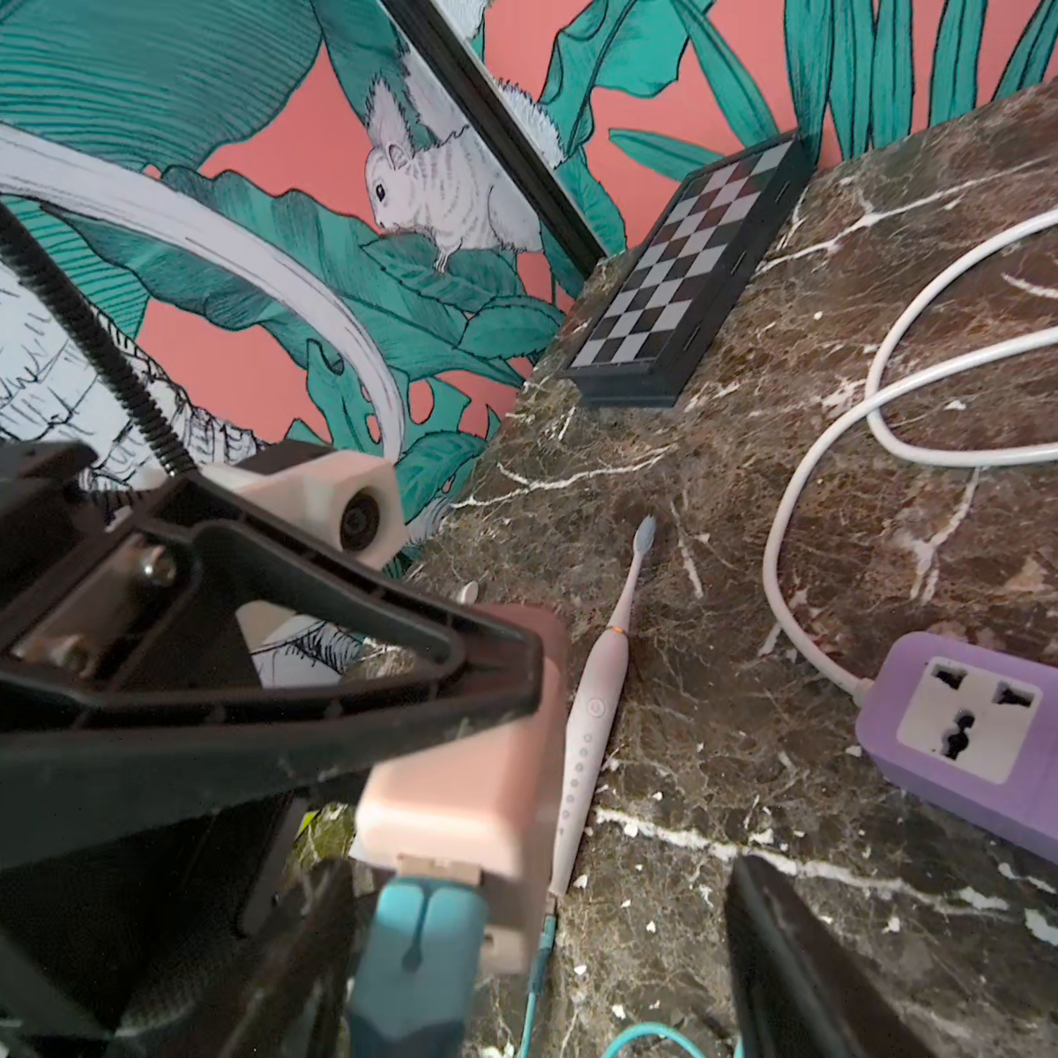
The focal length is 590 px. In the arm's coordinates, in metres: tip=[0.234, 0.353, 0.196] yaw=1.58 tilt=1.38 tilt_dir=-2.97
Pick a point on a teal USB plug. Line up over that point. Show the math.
Teal USB plug: at (420, 923)
Going straight down, the gripper lands at: (537, 882)
Error right in the picture ≈ -0.005 m
Error up in the picture ≈ -0.010 m
Picture right, in the arm's axes = (cos(yaw), sin(yaw)) = (cos(1.58), sin(1.58)) = (-0.009, 1.000)
Picture up, in the arm's axes = (-sin(yaw), cos(yaw)) = (-1.000, -0.009)
Move = error right × picture right + error up × picture up = -0.005 × (-0.009, 1.000) + (-0.010) × (-1.000, -0.009) = (0.010, -0.005) m
Goal = tip + move = (0.234, 0.353) + (0.010, -0.005) = (0.244, 0.348) m
Length of the move = √(0.010² + (-0.005)²) = 0.011 m
Lined up before the move (within 0.02 m)? 0.011 < 0.02, so yes
